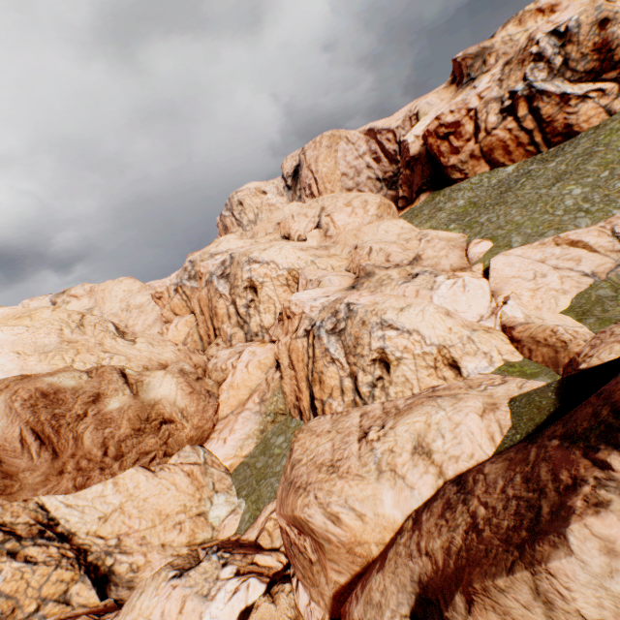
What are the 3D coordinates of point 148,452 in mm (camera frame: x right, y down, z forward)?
(-11593, 10270, 22281)

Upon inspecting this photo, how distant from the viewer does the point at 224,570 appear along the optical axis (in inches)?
442

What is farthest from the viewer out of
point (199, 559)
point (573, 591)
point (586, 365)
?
point (199, 559)

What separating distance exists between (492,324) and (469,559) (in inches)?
900

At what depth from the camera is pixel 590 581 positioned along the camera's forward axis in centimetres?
203

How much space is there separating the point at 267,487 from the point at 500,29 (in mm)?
82959

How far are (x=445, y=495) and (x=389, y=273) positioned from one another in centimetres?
3007

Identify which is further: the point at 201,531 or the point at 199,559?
the point at 201,531

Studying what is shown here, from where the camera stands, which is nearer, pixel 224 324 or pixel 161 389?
pixel 161 389

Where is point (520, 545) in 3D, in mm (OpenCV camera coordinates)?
(1698, 1901, 2498)

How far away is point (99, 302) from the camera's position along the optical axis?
242ft

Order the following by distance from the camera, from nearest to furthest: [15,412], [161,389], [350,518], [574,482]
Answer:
1. [574,482]
2. [350,518]
3. [15,412]
4. [161,389]

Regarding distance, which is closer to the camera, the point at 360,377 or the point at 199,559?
the point at 199,559

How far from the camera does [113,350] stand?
29.8 meters

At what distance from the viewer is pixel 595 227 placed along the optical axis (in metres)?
23.8

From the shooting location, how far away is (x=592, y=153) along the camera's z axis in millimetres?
32938

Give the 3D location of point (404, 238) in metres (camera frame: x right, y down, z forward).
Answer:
(11.73, -8.84, 38.50)

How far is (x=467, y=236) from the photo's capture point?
3594 cm

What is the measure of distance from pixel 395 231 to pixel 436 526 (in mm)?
43012

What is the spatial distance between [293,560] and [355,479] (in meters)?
2.96

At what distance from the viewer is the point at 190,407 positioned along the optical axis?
26391 mm

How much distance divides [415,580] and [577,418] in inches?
104

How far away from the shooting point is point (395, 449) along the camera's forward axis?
523 cm
